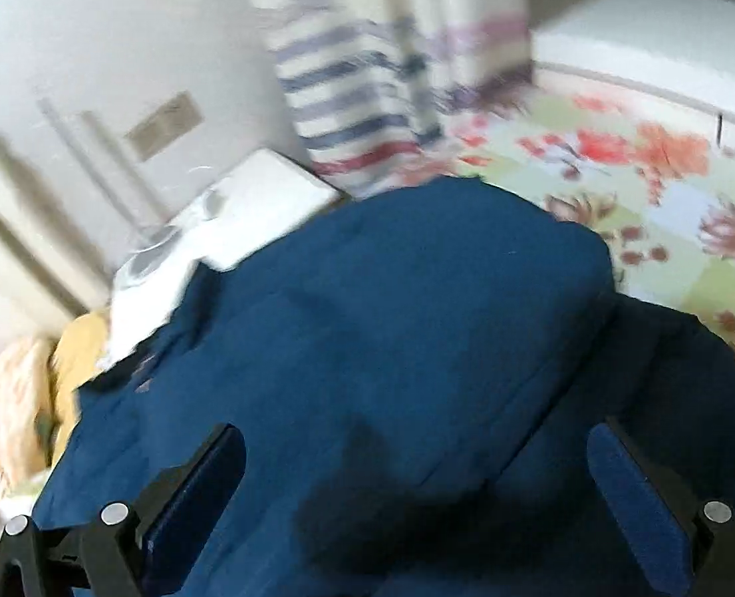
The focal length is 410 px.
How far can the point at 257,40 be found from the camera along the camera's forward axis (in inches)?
31.78

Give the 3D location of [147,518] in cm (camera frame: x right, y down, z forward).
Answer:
(-4.7, 4.4, 6.7)

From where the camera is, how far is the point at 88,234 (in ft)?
2.73

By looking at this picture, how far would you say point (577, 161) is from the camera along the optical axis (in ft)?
0.92

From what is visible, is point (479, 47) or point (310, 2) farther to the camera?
point (310, 2)

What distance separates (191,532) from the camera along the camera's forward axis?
0.248ft

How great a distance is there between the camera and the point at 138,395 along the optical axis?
0.27m

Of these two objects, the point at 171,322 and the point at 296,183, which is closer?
the point at 171,322

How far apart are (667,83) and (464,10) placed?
0.19 metres

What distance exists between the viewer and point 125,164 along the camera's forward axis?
0.81 meters

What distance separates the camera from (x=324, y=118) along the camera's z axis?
684mm

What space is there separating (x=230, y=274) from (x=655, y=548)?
316mm

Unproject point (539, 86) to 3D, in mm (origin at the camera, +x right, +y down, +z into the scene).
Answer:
(179, -233, 374)

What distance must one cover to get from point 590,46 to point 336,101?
0.47 metres

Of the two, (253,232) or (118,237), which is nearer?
(253,232)

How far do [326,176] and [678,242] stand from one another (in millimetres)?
666

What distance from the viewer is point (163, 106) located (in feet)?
2.59

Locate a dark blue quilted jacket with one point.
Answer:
(416, 351)
